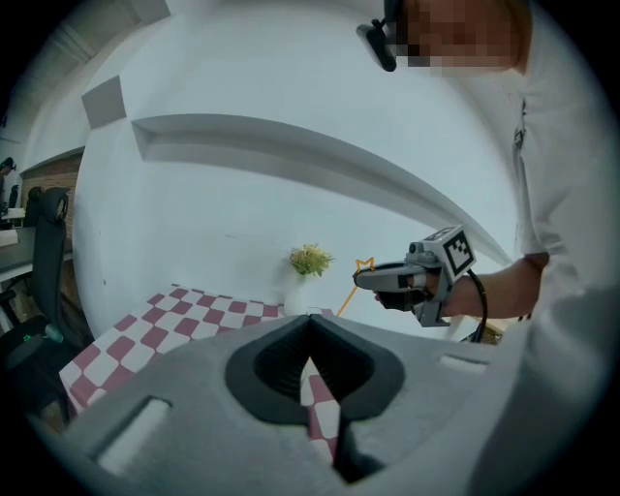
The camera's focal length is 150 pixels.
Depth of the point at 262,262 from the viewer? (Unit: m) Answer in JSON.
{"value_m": 0.627}

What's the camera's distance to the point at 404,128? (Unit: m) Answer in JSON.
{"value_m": 0.502}

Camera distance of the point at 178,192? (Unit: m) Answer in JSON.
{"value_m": 0.500}

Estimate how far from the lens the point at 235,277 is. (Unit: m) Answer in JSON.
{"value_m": 0.615}

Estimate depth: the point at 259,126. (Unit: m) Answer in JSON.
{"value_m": 0.437}

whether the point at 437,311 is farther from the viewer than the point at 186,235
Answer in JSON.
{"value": false}

